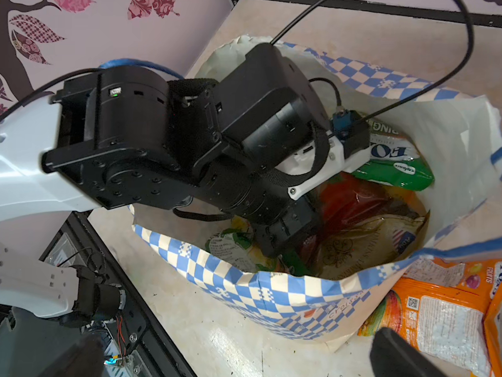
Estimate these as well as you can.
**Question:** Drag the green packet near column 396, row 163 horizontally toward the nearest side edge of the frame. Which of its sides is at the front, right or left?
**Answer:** Right.

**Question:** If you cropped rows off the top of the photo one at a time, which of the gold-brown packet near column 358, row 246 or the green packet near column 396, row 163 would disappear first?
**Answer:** The green packet.

